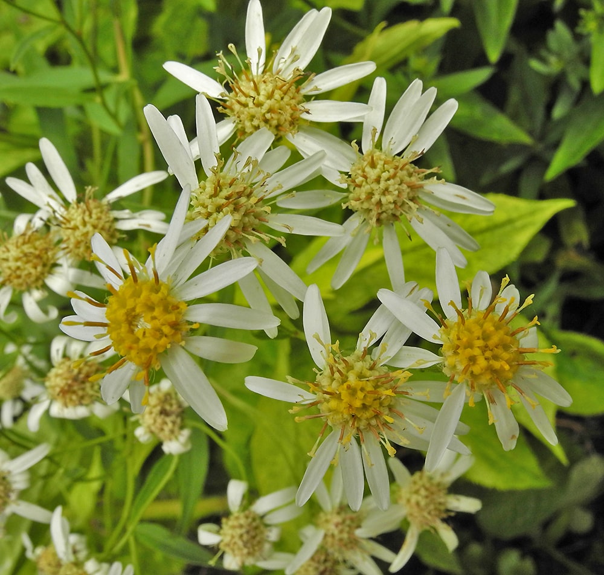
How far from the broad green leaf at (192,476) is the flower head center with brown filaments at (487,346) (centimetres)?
They're about 3.7 cm apart.
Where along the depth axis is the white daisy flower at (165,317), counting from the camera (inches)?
Roughly 2.9 in.
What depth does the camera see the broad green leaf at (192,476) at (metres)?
The camera is 0.092 m from the broad green leaf at (192,476).
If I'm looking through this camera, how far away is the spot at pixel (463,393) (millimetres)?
Approximately 76 mm.
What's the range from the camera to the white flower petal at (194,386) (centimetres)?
It's 7.4 cm away.
